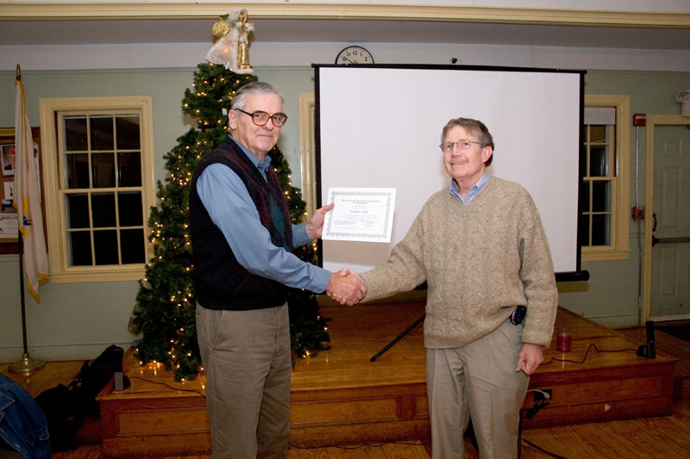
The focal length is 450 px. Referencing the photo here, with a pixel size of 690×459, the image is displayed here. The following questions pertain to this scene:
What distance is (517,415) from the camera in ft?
5.59

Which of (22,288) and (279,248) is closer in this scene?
(279,248)

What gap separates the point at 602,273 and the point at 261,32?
4.15 m

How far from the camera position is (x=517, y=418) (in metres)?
1.70

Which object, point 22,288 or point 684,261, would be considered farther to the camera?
point 684,261

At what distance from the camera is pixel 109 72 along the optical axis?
13.5ft

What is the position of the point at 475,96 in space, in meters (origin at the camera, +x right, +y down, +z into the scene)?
(0.89, -0.91, 3.08)

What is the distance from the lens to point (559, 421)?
2.82 metres

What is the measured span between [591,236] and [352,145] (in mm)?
3185

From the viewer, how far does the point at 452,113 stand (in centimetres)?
307

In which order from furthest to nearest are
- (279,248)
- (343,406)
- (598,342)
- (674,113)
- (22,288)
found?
(674,113) → (22,288) → (598,342) → (343,406) → (279,248)

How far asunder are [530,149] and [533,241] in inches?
67.0

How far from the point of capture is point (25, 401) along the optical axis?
1.68 meters

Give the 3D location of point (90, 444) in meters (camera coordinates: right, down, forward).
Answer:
(-1.54, 1.31, 2.74)

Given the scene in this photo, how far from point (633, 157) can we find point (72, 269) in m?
5.68

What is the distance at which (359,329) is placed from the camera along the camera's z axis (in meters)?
3.77

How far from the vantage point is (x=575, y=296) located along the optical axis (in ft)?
15.5

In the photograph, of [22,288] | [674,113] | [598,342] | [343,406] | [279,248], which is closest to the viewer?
[279,248]

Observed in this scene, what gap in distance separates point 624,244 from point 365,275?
13.0 ft

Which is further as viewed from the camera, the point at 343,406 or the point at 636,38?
the point at 636,38

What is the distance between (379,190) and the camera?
6.71 feet

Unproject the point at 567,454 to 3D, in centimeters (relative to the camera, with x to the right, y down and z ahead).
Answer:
(124, 126, 253)

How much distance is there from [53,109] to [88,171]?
61 centimetres
